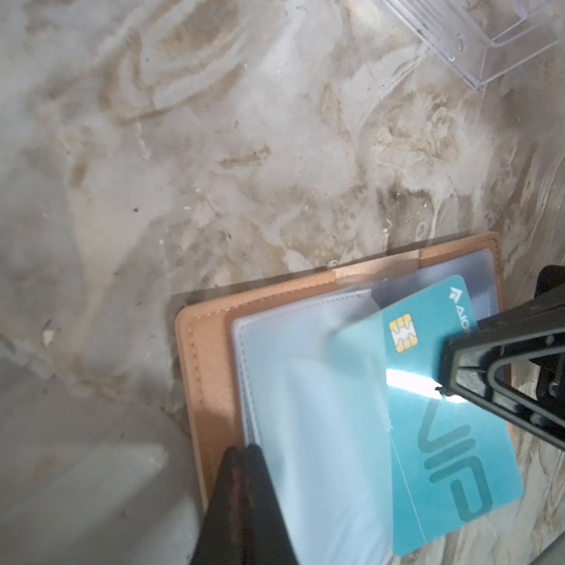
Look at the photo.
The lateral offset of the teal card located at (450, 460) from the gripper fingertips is 7.7 cm to the right.
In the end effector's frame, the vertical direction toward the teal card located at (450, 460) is down.
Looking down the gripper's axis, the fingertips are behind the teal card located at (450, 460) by 2.2 cm.
